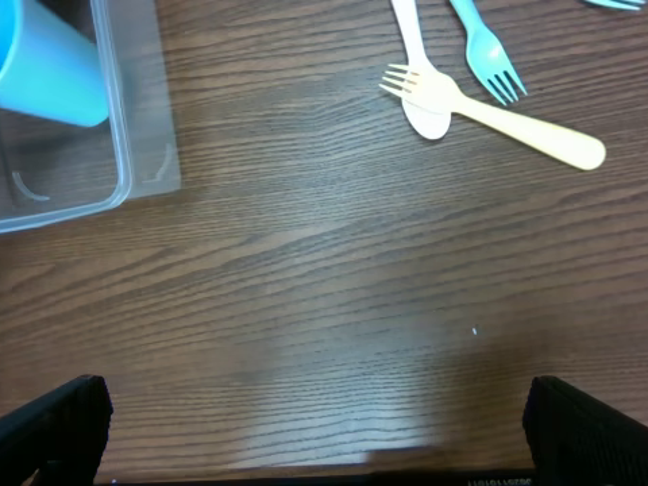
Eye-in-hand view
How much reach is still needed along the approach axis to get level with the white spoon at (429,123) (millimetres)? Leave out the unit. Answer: 240
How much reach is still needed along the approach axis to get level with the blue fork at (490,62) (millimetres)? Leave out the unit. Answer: 250
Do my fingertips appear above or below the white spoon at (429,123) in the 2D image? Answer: Below
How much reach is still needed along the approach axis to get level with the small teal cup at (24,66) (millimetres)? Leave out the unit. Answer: 181
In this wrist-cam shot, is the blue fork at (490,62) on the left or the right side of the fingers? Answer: right
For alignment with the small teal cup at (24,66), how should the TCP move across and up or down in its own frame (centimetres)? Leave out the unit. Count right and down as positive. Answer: [-15.7, -5.9]
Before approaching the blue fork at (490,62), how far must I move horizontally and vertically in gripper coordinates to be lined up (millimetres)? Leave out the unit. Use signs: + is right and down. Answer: [121, -59]
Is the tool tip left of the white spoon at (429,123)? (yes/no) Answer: Yes
